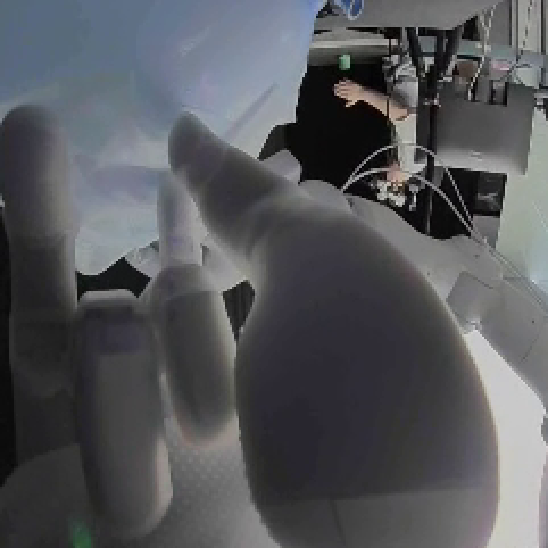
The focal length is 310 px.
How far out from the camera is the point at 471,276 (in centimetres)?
44.1

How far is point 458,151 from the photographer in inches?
48.39

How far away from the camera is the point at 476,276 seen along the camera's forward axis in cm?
44.2

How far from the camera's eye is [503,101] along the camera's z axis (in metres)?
1.102
